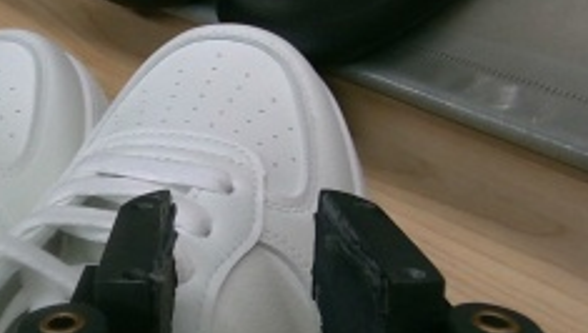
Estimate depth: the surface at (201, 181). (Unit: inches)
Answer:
5.3 inches.
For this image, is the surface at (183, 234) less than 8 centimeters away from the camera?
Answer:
No.
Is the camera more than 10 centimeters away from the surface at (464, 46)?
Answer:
Yes.
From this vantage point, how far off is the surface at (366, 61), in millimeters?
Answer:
248 millimeters.
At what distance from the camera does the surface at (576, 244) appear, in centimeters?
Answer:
19.8 centimeters.
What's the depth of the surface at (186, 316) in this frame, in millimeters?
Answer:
94 millimeters.
